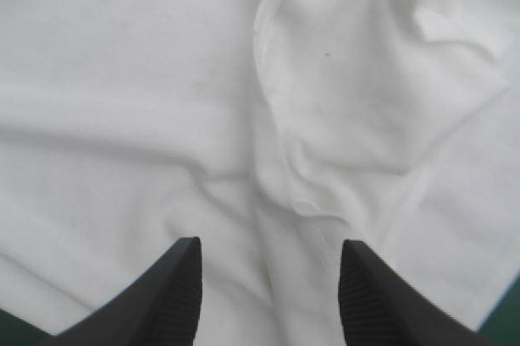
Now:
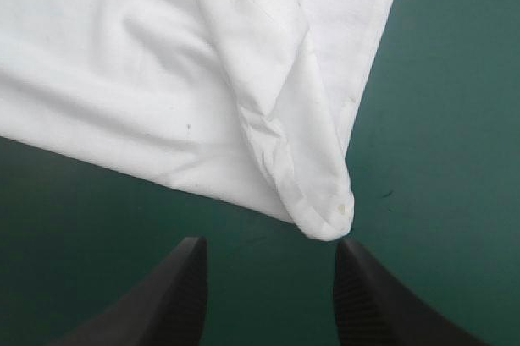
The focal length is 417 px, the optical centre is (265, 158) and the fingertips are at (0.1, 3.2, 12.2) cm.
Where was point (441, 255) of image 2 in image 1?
out of view
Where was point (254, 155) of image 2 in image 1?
out of view
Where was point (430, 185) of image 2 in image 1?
out of view
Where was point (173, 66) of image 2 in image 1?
[218, 287]
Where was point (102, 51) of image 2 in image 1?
[136, 251]
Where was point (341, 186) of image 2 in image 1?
out of view
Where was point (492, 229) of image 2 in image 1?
out of view
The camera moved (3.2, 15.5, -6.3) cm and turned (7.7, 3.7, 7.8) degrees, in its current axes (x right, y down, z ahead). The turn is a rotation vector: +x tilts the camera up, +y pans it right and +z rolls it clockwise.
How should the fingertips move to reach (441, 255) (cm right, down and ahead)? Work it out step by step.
Match in image 1: out of view, so can't triangulate
Estimated depth ≈ 25.5 cm
Right of the camera ≈ 10.6 cm
Down from the camera ≈ 5.9 cm
Offset = (right, down, depth) - fingertips = (10.6, 5.9, 25.5) - (0.1, 3.2, 12.2) = (10.5, 2.7, 13.3) cm
Is that point where the fingertips would close? no
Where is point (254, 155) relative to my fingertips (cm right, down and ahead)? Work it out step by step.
Match in image 1: out of view, so can't triangulate
Estimated depth ≈ 26.1 cm
Right of the camera = (x - centre x) · depth / focal length = (254 - 265) · 26.1 / 417 = -0.7 cm
Down from the camera = (y - centre y) · depth / focal length = (155 - 158) · 26.1 / 417 = -0.2 cm
Offset = (right, down, depth) - fingertips = (-0.7, -0.2, 26.1) - (0.1, 3.2, 12.2) = (-0.8, -3.4, 13.9) cm
Is that point where the fingertips would close? no
